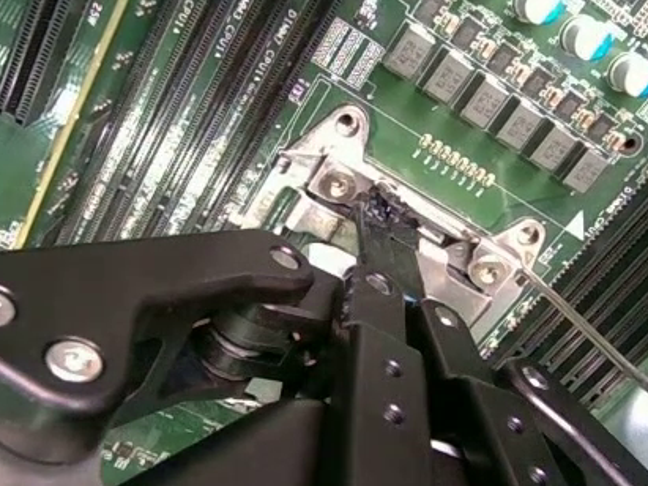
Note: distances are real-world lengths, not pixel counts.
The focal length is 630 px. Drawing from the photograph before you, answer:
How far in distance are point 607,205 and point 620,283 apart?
0.023 meters

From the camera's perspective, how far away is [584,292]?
17.0cm

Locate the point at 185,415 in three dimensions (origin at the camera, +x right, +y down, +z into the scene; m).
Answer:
(-0.043, 0.054, 0.191)

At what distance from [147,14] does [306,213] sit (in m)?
0.057

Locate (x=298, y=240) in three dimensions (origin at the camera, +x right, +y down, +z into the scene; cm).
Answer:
(-0.6, 0.0, 16.2)

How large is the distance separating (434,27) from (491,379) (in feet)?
0.256

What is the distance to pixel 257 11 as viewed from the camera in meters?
0.138

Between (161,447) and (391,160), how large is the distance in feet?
0.386

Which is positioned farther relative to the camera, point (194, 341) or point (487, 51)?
point (487, 51)

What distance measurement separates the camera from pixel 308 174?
0.153m

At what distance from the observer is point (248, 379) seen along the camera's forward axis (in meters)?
0.110

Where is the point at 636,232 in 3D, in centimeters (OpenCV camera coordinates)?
(8.1, -0.3, 16.1)

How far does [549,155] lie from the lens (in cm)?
14.7

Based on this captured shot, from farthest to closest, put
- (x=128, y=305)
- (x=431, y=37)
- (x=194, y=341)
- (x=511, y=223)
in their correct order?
(x=511, y=223) > (x=431, y=37) > (x=194, y=341) > (x=128, y=305)

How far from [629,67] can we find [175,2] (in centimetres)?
10.0

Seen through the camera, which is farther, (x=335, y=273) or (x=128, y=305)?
(x=335, y=273)

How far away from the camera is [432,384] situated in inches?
4.23

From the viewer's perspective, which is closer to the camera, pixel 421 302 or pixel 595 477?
pixel 595 477

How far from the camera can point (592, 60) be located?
14.4cm

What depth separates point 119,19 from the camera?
13.9 cm

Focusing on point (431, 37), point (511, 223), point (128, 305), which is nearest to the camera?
point (128, 305)

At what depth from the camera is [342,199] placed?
0.153 m

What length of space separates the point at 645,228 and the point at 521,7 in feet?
0.221
